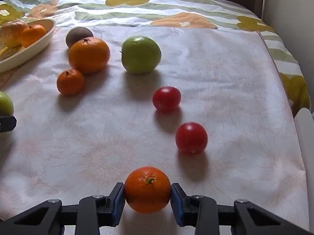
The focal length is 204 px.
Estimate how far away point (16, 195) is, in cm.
17.3
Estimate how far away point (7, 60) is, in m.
0.273
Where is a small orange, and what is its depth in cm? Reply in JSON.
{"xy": [147, 189], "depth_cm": 12.5}
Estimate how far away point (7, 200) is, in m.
0.168
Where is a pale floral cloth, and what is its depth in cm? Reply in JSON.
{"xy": [94, 141], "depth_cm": 21.0}
